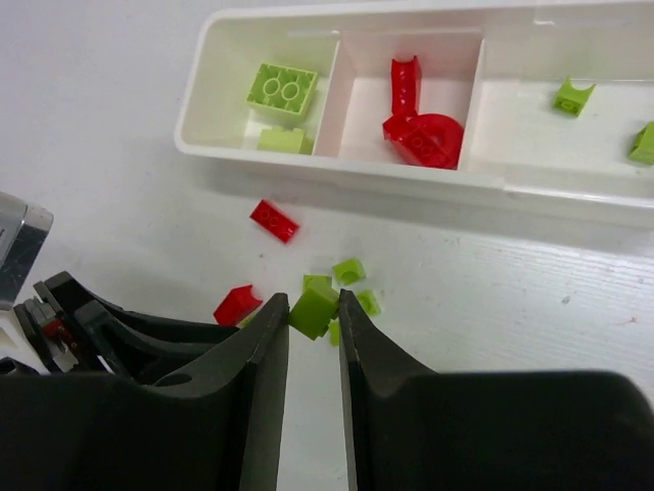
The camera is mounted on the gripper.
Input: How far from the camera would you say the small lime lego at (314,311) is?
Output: 141 millimetres or so.
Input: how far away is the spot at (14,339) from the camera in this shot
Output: Close to 168 millimetres.
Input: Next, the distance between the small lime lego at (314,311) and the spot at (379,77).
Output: Approximately 199 millimetres.
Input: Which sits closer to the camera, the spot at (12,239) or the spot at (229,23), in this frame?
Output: The spot at (12,239) is closer to the camera.
